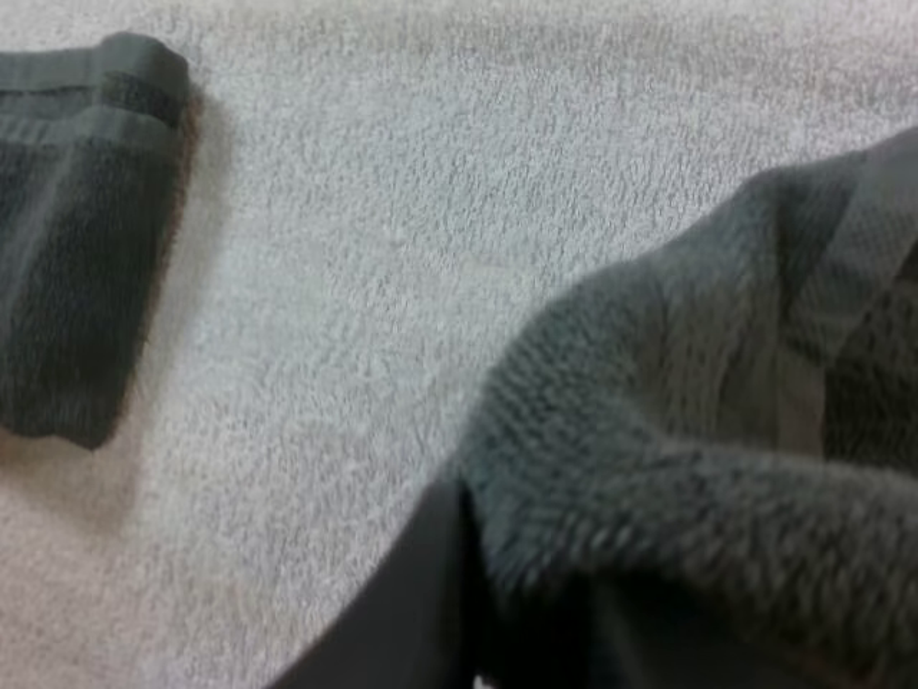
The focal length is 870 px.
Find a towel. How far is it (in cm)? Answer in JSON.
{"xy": [91, 139], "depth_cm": 34.2}
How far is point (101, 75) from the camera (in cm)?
36.1
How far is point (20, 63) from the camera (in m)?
0.39
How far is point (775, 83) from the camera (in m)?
0.27
